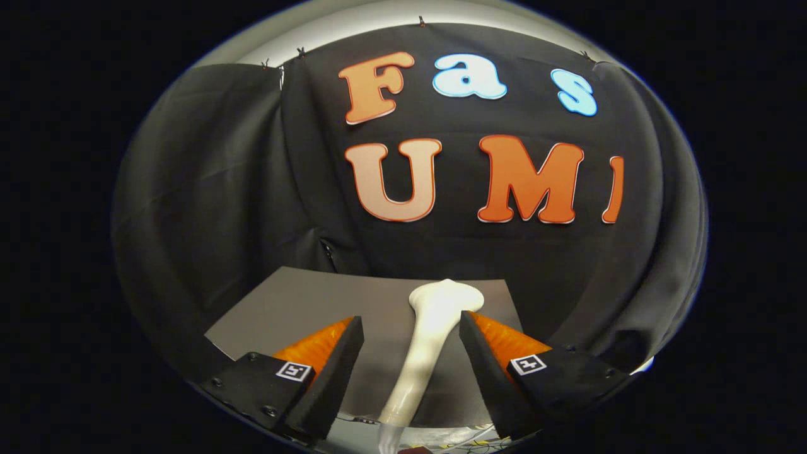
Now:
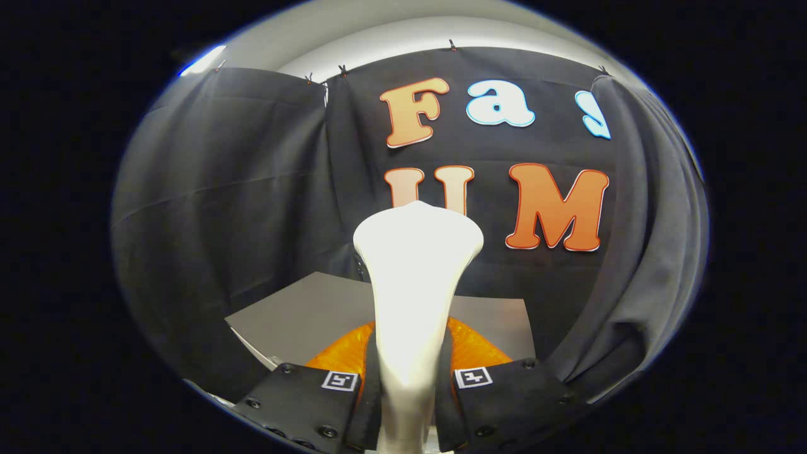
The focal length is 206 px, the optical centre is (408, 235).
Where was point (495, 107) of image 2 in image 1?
[464, 80]
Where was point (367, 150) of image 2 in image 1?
[326, 130]
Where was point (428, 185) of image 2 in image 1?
[392, 161]
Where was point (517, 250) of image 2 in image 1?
[490, 224]
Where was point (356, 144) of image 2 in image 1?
[312, 124]
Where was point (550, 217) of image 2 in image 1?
[524, 189]
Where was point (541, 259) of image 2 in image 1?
[515, 232]
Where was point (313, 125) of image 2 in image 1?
[267, 110]
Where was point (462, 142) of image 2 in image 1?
[428, 115]
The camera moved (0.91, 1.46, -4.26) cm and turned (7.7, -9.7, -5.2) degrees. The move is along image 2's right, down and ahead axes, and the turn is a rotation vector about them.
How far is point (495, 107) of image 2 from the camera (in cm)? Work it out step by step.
In image 1: (464, 80)
Lens distortion: too large to triangulate
Depth ≈ 55.4 cm
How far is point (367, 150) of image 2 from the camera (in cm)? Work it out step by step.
In image 1: (326, 130)
Lens distortion: too large to triangulate
Depth ≈ 82.5 cm
